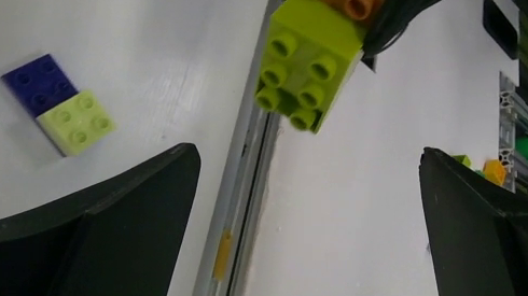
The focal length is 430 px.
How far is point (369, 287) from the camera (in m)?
0.47
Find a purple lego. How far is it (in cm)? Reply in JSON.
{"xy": [39, 84], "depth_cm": 27.1}
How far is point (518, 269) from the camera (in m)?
0.07
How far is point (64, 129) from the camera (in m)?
0.26
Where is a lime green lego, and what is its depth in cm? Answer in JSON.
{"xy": [75, 124], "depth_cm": 26.6}
